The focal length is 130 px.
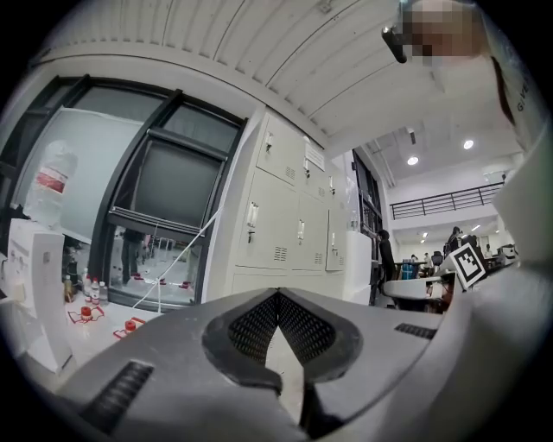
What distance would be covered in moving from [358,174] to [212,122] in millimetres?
4041

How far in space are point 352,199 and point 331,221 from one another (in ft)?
2.220

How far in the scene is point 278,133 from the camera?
0.723m

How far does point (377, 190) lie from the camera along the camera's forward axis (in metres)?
5.218

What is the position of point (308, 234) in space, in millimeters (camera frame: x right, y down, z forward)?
(185, 80, 747)

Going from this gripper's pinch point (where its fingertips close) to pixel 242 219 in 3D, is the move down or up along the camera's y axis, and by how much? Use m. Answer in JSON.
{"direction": "up", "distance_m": 0.058}

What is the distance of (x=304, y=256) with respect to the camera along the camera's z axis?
27.64 inches

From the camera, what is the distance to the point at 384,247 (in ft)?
4.717

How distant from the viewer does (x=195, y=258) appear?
129.4 centimetres

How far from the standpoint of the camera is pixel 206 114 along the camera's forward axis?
129.6cm

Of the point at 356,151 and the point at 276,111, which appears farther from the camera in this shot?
the point at 356,151

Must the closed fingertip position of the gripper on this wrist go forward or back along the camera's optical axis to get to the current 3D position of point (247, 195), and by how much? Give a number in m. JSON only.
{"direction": "forward", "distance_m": 0.445}

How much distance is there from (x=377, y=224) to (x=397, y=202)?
2499mm

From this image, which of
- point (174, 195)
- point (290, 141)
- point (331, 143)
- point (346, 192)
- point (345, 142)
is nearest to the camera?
point (290, 141)

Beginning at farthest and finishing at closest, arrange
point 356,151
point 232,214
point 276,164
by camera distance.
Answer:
1. point 356,151
2. point 276,164
3. point 232,214

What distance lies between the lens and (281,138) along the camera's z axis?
731 mm

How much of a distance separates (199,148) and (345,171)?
2536 millimetres

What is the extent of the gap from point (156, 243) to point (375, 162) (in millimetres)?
6921

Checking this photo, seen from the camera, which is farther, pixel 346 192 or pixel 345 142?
pixel 345 142

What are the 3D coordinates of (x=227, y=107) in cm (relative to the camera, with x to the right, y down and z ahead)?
(-62.3, -143.0, 127.6)

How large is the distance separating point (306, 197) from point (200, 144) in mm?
1160

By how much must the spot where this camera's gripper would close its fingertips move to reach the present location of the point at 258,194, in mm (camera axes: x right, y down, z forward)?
(-93, -173, 478)

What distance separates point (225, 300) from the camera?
0.274 feet

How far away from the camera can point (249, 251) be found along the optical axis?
0.522 meters

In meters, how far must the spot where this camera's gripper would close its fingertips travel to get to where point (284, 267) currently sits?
0.534

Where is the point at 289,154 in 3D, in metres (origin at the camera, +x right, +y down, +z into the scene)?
(0.072, -0.403, 0.746)

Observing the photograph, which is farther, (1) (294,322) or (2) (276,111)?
(2) (276,111)
